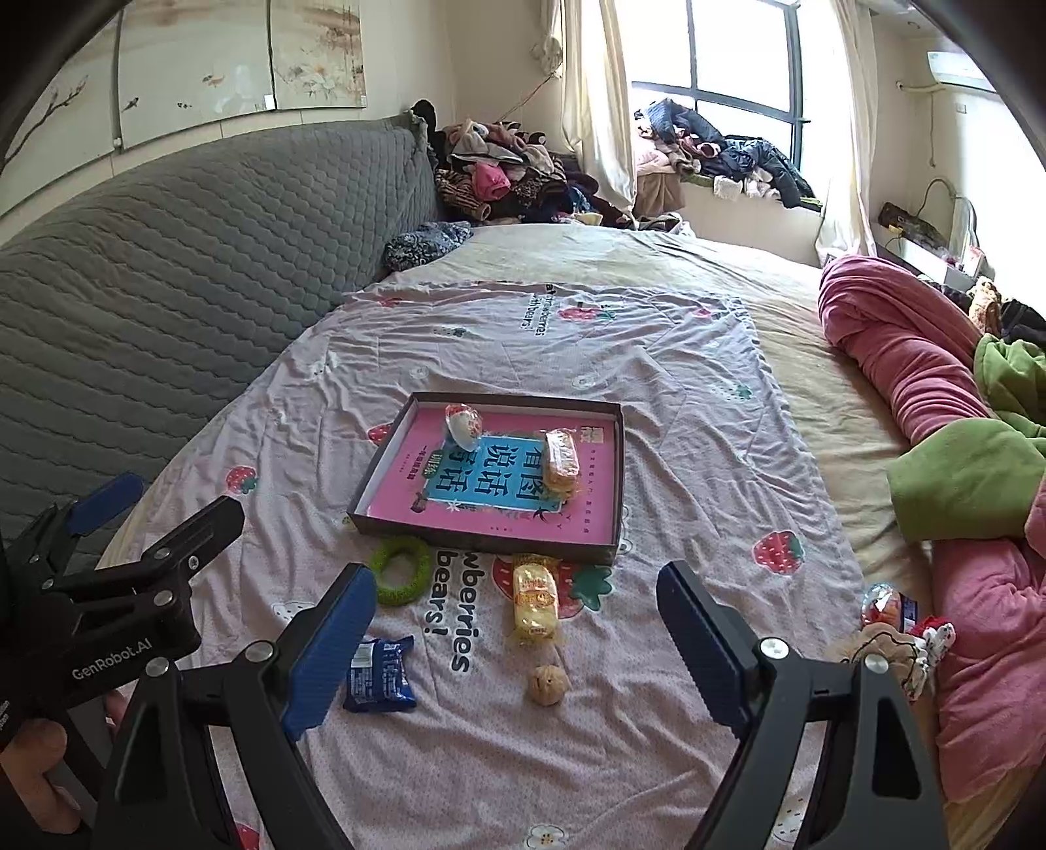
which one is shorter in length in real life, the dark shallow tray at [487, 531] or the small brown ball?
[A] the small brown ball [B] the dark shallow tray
[A]
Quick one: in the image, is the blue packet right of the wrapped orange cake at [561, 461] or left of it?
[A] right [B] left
[B]
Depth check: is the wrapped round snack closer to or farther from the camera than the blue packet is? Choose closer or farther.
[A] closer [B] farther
[B]
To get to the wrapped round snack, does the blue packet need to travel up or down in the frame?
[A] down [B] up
[B]
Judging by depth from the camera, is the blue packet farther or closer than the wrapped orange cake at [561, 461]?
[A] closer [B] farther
[A]
